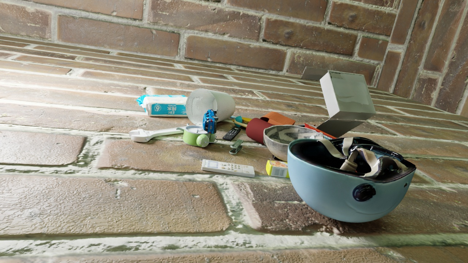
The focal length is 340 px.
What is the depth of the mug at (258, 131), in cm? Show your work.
Opposite edges: (252, 118), (264, 144)
True span ≈ 9.5 cm
Span in pixels = √((264 − 252)² + (144 − 118)²) = 29 px
Distance from the camera = focal length × true span ÷ span in pixels = 340 × 9.5 ÷ 29 = 111.4 cm
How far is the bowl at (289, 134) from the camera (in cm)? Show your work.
Opposite edges: (263, 138), (323, 138)
True span ≈ 17.0 cm
Span in pixels = 323 − 263 = 60 px
Distance from the camera = focal length × true span ÷ span in pixels = 340 × 17.0 ÷ 60 = 96.3 cm
